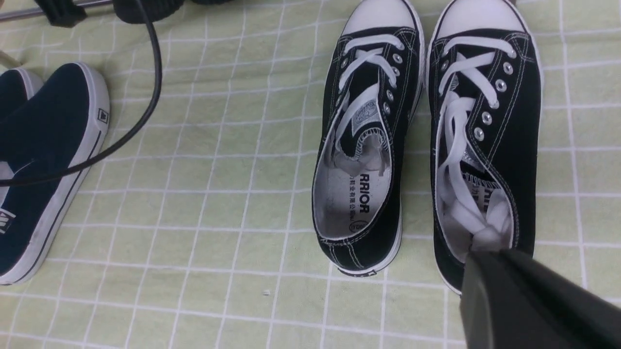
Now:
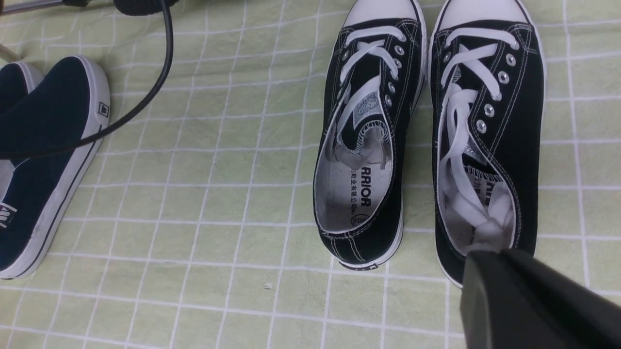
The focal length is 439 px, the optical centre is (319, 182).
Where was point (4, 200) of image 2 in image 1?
[2, 206]
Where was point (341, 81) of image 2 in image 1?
[340, 89]
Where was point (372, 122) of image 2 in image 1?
[370, 130]
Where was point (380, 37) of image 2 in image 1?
[378, 45]
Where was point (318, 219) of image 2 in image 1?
[317, 225]
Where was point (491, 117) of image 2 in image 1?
[489, 125]
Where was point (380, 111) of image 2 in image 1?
[379, 119]
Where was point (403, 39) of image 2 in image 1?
[401, 47]
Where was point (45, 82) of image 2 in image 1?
[45, 88]
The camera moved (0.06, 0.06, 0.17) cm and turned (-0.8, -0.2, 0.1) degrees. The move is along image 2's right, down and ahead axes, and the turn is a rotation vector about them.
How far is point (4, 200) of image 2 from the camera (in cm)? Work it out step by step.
Match in image 1: (2, 206)
Lens distortion: small
Without the rotation = (2, 206) rotated by (0.8, 0.2, -0.1) degrees = (5, 200)
Parallax in x = 5 - 4 = 1 px, too small to triangulate
Estimated depth ~ 43.9 cm
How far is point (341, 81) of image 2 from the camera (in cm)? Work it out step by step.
Match in image 1: (340, 89)
Lens distortion: small
Without the rotation = (340, 89) rotated by (0.8, 0.2, -0.1) degrees = (341, 83)
Parallax in y = 83 - 81 = 2 px, too small to triangulate
Estimated depth ~ 36.7 cm
